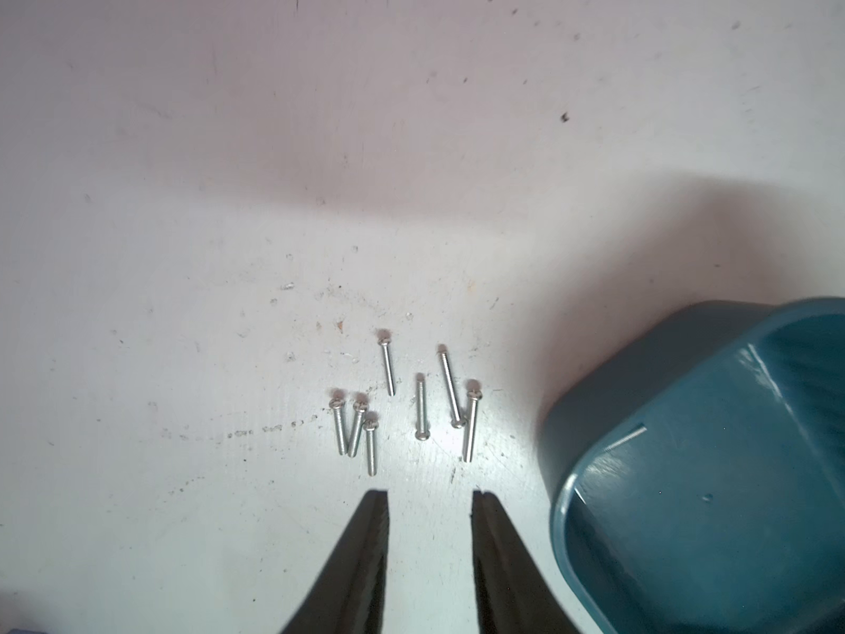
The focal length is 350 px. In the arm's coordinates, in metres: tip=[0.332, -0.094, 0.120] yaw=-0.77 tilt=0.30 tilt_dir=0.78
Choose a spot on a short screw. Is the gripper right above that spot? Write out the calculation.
Short screw: at (360, 406)
Where the gripper would land: (425, 369)
Error right in the image ~ -0.038 m
Error up in the image ~ -0.019 m
Image right, in the arm's axes = (cos(yaw), sin(yaw)) = (cos(-0.77), sin(-0.77)) = (0.718, -0.696)
Image up, in the arm's axes = (-sin(yaw), cos(yaw)) = (0.696, 0.718)
Move = error right * image right + error up * image up = -0.038 * (0.718, -0.696) + (-0.019) * (0.696, 0.718) = (-0.041, 0.013) m
New position = tip + move = (0.332, -0.094) + (-0.041, 0.013) = (0.291, -0.081) m
Length of the move = sqrt((-0.041)**2 + 0.013**2) = 0.043 m
Lined up (within 0.02 m)? 0.043 >= 0.02, so no
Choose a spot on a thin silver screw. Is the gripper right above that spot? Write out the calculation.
Thin silver screw: at (473, 392)
Where the gripper would land: (425, 369)
Error right in the image ~ 0.027 m
Error up in the image ~ -0.012 m
Image right, in the arm's axes = (cos(yaw), sin(yaw)) = (cos(-0.77), sin(-0.77)) = (0.718, -0.696)
Image up, in the arm's axes = (-sin(yaw), cos(yaw)) = (0.696, 0.718)
Move = error right * image right + error up * image up = 0.027 * (0.718, -0.696) + (-0.012) * (0.696, 0.718) = (0.011, -0.027) m
New position = tip + move = (0.332, -0.094) + (0.011, -0.027) = (0.343, -0.121) m
Length of the move = sqrt(0.011**2 + (-0.027)**2) = 0.029 m
Lined up (within 0.02 m)? 0.029 >= 0.02, so no
